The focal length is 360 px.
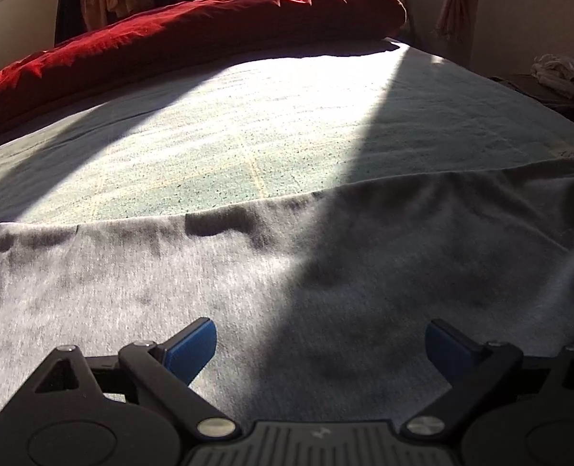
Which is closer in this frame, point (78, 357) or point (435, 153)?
point (78, 357)

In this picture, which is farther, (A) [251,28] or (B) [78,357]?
(A) [251,28]

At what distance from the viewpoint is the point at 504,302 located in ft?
0.651

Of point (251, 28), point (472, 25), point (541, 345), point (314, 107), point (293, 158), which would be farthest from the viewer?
point (472, 25)

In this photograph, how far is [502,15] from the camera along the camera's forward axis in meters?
1.301

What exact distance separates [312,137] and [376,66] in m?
0.372

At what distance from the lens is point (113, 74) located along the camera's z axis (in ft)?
2.187

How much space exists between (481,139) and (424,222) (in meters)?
0.216

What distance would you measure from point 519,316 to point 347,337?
0.373ft

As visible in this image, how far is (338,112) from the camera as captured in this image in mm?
436

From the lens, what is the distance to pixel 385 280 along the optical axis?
0.713ft

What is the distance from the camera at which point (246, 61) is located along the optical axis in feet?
2.268

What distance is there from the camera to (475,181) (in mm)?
286

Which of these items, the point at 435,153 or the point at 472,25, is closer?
the point at 435,153

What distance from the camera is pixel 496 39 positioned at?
4.605 ft

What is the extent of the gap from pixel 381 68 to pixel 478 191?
1.491 ft

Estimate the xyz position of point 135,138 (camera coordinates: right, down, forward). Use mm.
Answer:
(-203, -125, 435)

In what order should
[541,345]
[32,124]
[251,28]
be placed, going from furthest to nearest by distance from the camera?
[251,28] → [32,124] → [541,345]

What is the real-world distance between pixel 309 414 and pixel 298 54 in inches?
29.22

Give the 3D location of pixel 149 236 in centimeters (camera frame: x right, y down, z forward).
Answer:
(-10.6, 0.2, 26.0)

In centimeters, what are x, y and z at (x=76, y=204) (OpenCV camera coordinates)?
(-21.5, -2.9, 31.8)

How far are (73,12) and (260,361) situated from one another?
6.313 feet

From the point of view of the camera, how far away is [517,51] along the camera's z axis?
130.5cm
